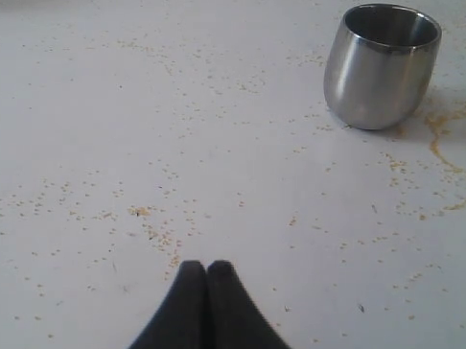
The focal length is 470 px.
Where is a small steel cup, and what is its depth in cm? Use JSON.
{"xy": [381, 66], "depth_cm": 32.5}
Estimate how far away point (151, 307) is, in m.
0.25
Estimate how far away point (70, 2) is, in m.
0.56
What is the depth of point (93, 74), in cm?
43.4
